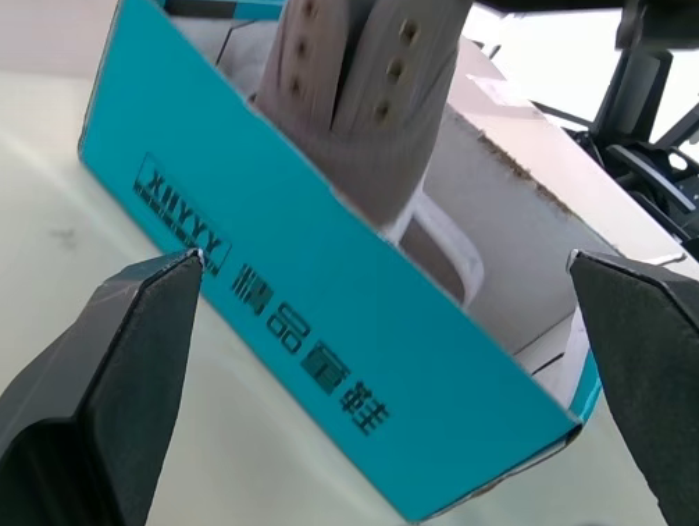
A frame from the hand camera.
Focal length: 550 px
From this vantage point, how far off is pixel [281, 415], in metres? 0.211 metres
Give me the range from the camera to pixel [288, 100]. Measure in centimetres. 19.2 centimetres
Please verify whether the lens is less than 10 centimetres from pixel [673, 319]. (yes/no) Yes
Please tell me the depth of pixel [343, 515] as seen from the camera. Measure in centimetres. 19.7 centimetres
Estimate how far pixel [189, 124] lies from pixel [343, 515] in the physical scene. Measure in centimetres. 15.0 centimetres
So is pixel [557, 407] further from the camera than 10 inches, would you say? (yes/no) No
